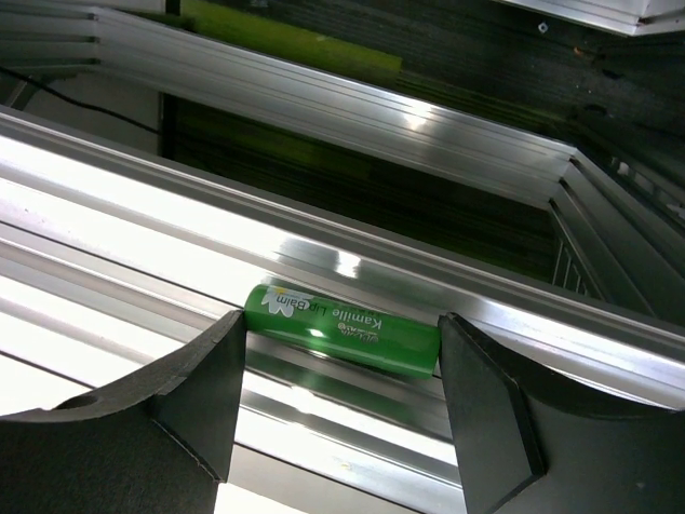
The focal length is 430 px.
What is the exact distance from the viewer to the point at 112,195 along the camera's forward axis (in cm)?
16.6

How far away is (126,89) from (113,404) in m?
0.85

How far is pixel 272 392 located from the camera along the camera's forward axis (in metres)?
0.15

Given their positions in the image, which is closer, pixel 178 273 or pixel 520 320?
pixel 520 320

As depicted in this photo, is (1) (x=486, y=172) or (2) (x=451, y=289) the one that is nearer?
(2) (x=451, y=289)

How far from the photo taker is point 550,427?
0.07 metres

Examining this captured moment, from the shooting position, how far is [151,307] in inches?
6.36

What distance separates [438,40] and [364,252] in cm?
75.9

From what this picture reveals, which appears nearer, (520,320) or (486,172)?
(520,320)

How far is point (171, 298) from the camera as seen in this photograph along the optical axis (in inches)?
6.53

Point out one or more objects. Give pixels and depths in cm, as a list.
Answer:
- green lip-balm tube (354, 327): 13.8 cm

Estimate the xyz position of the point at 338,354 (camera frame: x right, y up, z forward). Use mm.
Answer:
(-1, -33, 142)

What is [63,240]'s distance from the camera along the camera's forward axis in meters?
0.18

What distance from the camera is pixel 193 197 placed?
0.518 ft

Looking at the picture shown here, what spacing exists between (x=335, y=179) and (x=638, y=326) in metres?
0.79

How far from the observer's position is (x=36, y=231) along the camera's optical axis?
180mm

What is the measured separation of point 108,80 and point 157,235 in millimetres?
711

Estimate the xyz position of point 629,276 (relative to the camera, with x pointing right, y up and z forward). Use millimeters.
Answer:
(232, -16, 336)
